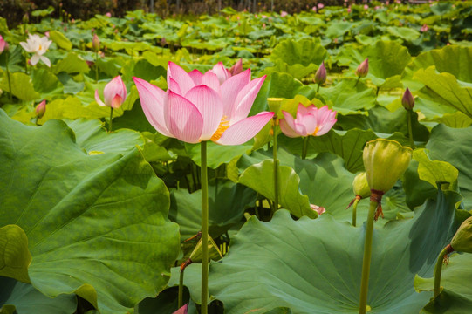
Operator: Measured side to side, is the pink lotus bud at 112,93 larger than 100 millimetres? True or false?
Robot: false
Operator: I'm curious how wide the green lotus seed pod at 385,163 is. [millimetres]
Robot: 69 millimetres
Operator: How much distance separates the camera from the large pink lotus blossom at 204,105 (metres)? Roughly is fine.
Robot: 0.94 metres
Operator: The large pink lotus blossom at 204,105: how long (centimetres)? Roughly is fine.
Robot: 19 centimetres
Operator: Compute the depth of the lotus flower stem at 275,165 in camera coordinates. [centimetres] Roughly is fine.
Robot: 134 centimetres
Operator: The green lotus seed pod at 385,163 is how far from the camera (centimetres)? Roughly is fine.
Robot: 88 centimetres
